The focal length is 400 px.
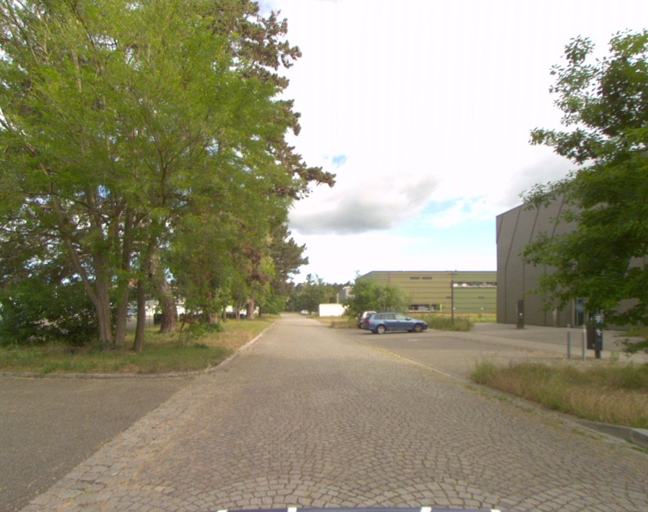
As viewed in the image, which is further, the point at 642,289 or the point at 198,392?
the point at 198,392

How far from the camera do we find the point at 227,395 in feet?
25.3

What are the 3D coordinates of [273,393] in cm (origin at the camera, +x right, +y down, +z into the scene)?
(-106, 280, 771)

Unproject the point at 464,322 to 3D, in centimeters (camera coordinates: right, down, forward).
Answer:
(981, 491, 2870)

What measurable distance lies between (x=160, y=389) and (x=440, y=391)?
6103 millimetres

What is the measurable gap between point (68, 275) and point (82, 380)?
7.28m

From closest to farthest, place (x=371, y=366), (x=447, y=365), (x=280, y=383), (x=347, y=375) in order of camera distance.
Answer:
1. (x=280, y=383)
2. (x=347, y=375)
3. (x=371, y=366)
4. (x=447, y=365)

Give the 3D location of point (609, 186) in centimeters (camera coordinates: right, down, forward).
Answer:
(539, -125, 832)

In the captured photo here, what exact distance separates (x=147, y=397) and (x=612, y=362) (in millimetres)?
12429

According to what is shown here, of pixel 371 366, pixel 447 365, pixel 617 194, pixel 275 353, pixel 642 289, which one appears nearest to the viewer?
pixel 642 289

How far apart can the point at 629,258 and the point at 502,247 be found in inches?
1209

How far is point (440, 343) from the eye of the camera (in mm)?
20101

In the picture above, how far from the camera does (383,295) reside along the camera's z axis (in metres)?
76.2

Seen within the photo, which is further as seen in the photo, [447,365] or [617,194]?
[447,365]

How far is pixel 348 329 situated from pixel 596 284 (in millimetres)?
27827

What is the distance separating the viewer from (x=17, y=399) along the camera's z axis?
22.3 feet

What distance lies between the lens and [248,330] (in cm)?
2493

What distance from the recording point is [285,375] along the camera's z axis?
988cm

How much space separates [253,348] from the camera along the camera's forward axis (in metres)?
17.3

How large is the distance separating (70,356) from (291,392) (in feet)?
23.8

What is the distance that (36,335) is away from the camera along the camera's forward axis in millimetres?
10657

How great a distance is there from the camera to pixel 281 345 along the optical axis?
60.4 ft

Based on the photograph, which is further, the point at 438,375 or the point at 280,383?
the point at 438,375
